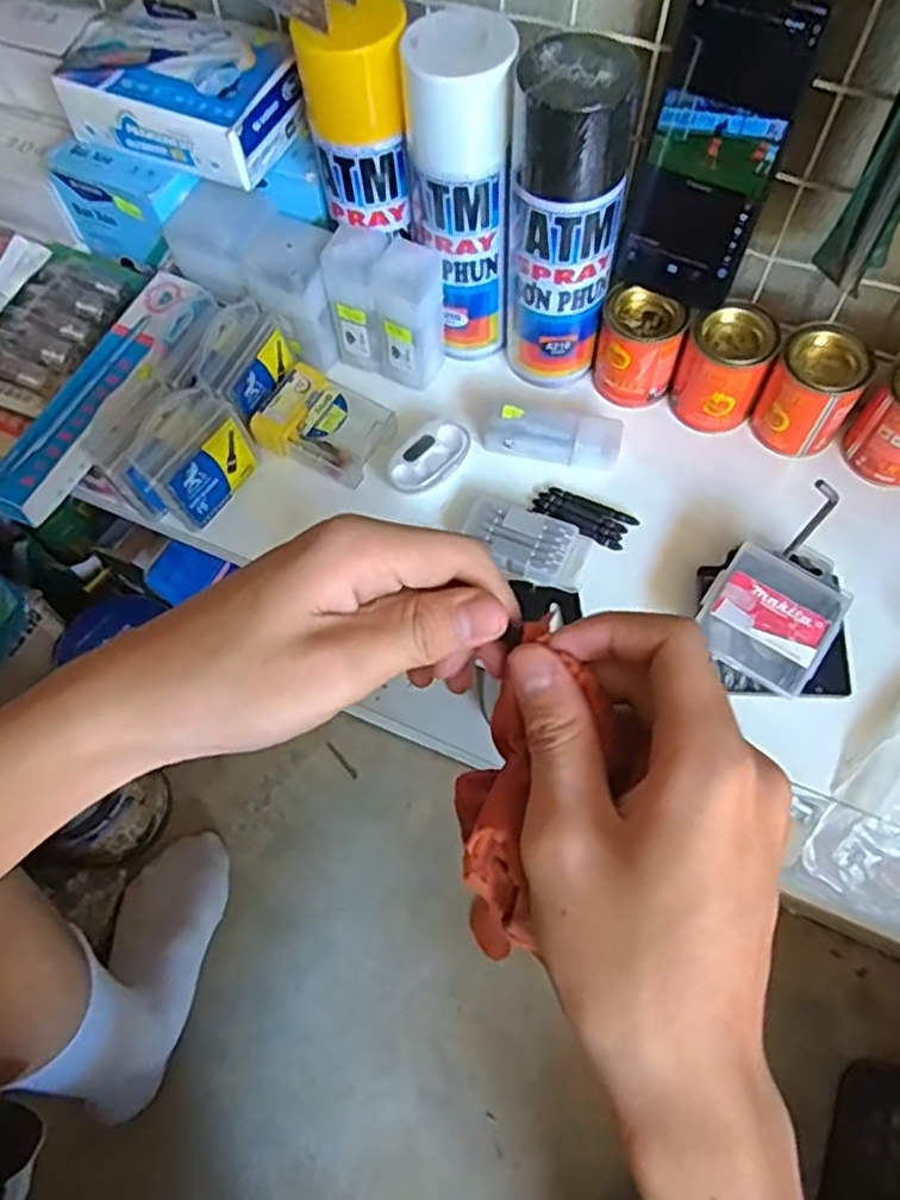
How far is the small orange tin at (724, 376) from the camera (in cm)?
50.4
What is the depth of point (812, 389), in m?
0.470
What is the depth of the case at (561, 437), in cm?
51.1
